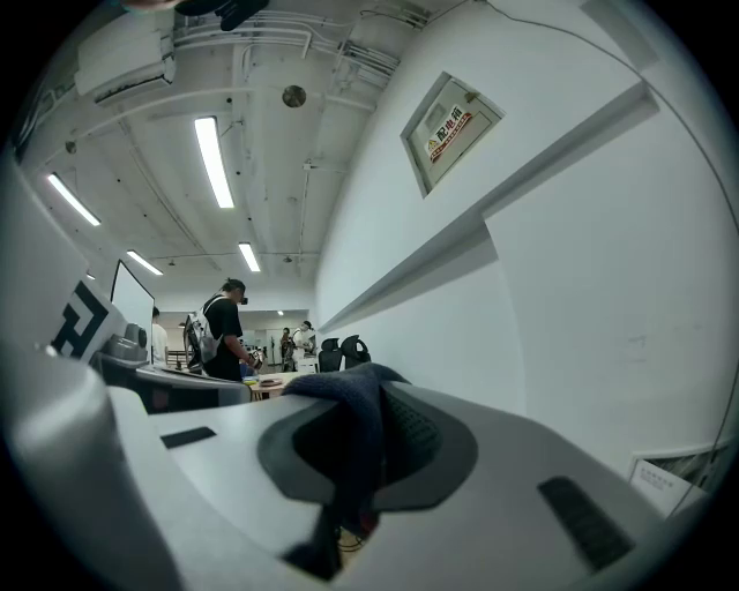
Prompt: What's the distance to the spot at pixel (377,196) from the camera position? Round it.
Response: Roughly 1.17 meters.

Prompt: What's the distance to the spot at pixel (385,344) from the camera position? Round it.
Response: Roughly 1.46 meters.

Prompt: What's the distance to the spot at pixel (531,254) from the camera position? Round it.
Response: Roughly 0.38 meters.

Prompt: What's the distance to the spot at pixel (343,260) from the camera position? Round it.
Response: Roughly 2.00 meters.

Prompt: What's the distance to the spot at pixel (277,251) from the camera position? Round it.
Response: Roughly 3.67 meters.

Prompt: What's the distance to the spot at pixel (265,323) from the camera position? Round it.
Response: Roughly 4.41 meters.

